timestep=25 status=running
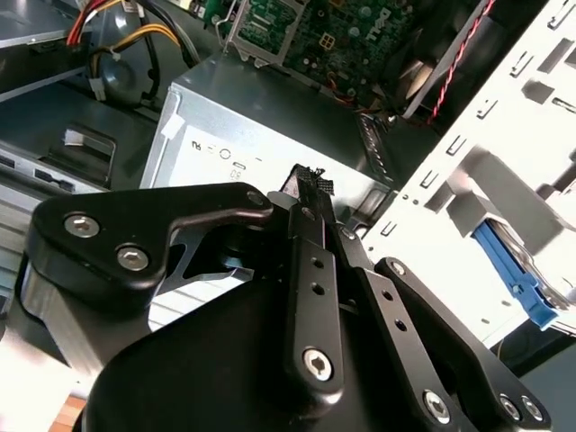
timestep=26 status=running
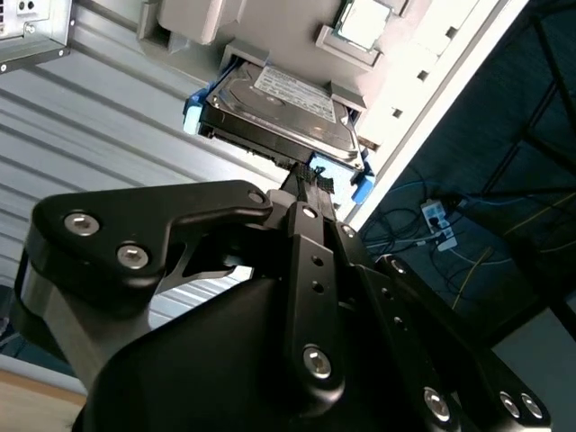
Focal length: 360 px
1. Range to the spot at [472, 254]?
55.1 inches
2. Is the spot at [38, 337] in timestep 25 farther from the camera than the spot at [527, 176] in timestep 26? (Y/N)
N
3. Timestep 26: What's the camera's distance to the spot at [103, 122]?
14.4 inches
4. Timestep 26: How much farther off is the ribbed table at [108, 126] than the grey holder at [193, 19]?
7.3 inches
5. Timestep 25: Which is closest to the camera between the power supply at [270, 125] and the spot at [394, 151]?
the power supply at [270, 125]
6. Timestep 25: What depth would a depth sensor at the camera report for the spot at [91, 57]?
12.1 inches
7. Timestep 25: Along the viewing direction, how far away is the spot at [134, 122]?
13.2 inches
